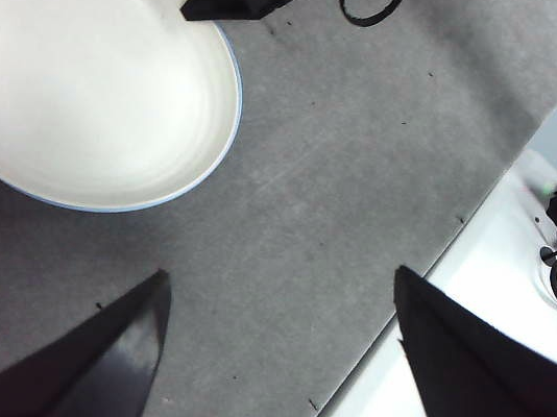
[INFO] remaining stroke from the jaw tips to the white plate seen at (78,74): 22.0 centimetres.
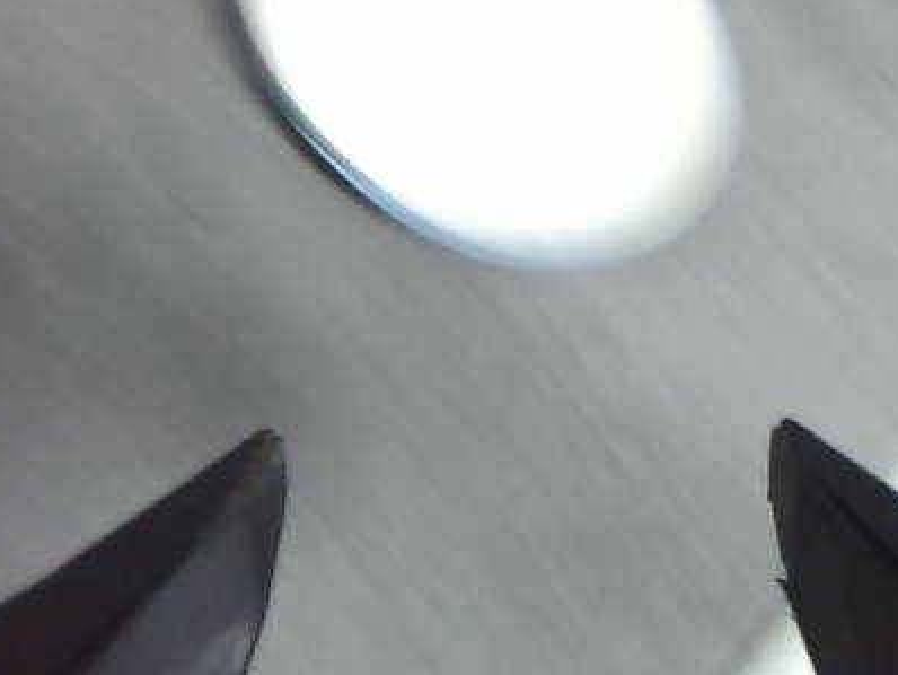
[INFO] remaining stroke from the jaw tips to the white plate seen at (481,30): 33.3 centimetres.
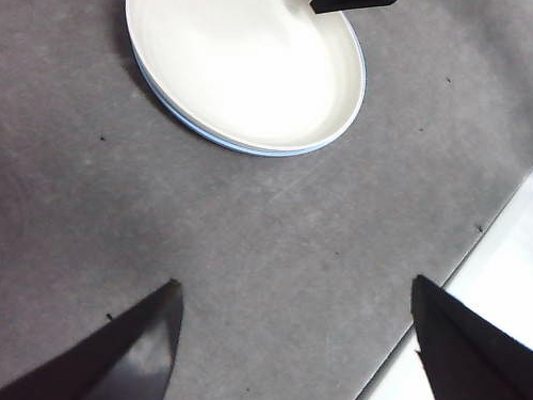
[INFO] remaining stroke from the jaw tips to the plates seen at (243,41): 32.9 centimetres.
